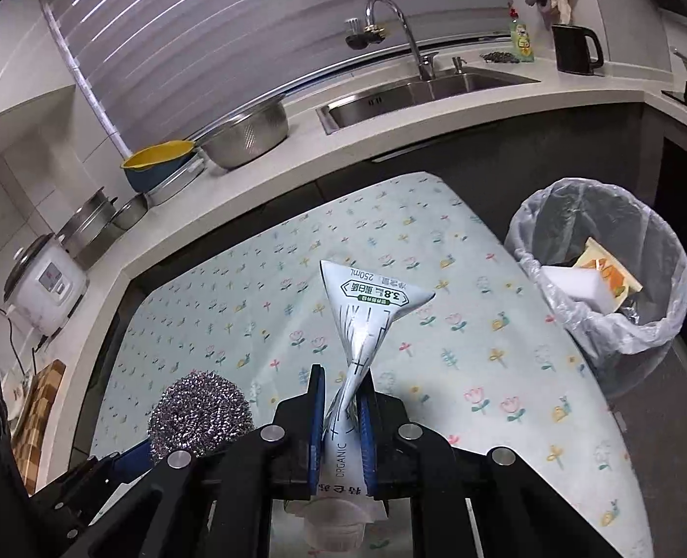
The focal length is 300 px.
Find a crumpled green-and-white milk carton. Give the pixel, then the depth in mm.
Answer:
[363, 323], 99 mm

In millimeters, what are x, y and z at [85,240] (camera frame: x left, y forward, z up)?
(861, 738, 149)

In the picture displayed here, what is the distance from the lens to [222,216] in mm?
559

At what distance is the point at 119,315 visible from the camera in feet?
1.762

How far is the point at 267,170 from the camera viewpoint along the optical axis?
578mm

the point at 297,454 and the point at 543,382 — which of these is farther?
the point at 543,382

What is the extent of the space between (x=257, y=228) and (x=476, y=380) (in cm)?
50.1

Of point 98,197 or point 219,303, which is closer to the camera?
point 219,303

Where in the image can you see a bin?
[603,284]

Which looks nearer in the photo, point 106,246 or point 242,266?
point 242,266

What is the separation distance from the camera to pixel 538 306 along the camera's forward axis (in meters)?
0.234

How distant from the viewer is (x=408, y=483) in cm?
5.8

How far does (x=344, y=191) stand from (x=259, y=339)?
1.151 feet

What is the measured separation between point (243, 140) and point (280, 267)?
0.405 metres

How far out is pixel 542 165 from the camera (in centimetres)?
57.8

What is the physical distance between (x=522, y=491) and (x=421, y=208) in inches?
15.31

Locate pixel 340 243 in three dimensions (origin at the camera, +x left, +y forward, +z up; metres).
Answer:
(0.005, 0.413, 0.049)

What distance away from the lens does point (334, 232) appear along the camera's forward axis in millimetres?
438

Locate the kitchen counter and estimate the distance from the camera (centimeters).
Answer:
[388, 137], 50.7 centimeters

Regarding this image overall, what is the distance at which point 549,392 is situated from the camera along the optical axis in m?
0.181
